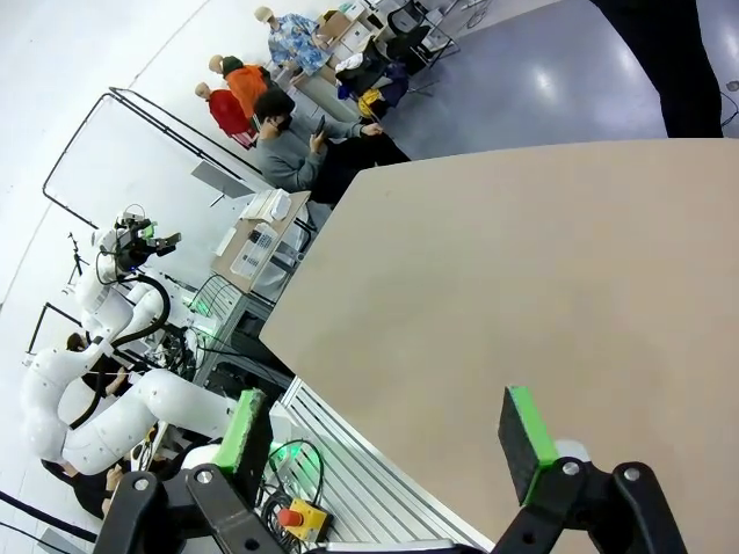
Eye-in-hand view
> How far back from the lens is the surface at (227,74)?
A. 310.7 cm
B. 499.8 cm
A. 310.7 cm
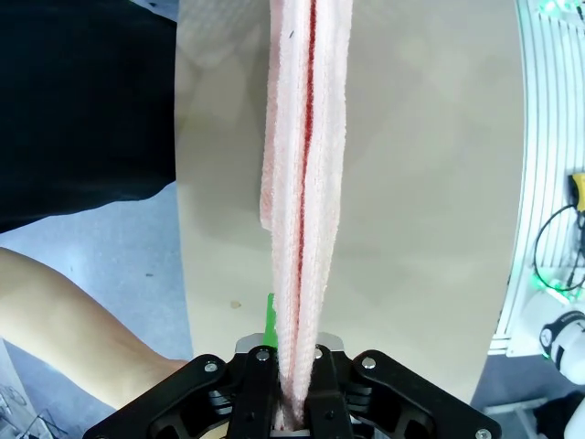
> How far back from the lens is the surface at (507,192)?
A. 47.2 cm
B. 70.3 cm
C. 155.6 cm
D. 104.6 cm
A. 47.2 cm
